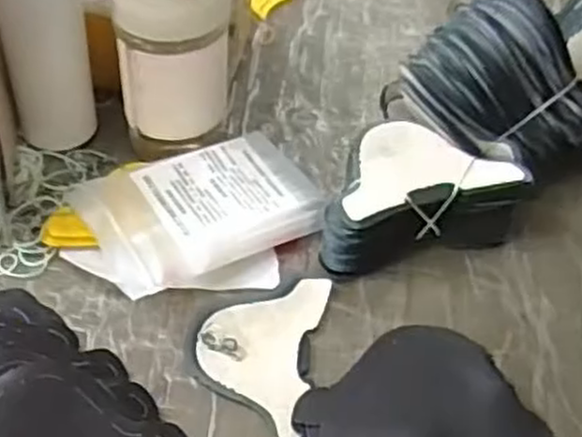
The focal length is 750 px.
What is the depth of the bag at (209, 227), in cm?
55.6
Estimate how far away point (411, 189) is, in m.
0.525
